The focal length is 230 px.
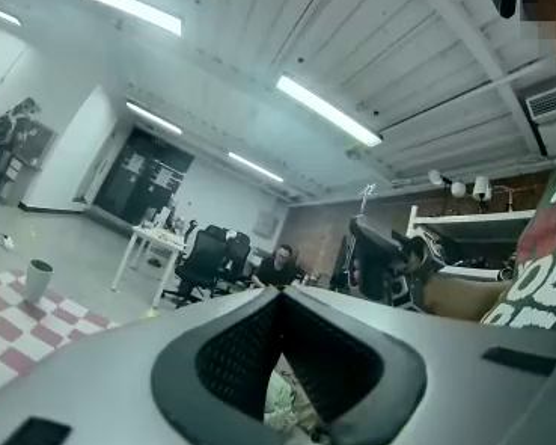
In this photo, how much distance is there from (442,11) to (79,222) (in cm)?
564.3

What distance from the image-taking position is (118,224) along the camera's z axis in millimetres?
4331

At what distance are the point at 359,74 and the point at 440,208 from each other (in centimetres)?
187.0

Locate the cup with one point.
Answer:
[38,278]

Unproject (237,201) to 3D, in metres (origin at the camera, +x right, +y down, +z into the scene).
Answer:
(-0.867, -0.440, 4.787)

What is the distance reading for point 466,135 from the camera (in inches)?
74.51

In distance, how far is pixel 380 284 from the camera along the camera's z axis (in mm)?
307

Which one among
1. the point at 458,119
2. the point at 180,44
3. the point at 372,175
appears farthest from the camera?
the point at 372,175

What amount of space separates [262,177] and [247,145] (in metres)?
0.759

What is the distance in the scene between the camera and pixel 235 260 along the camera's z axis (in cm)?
378.8

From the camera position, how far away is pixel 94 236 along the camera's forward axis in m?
3.407

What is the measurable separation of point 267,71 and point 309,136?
1.250 m

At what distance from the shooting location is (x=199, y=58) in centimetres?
206.6

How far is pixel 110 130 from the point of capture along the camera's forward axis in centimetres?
378.5

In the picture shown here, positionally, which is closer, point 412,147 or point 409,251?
point 409,251

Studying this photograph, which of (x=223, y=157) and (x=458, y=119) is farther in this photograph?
(x=223, y=157)

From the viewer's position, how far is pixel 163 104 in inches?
142.71

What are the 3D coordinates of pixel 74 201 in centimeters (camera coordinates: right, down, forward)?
(-408.0, -26.4, 366.5)
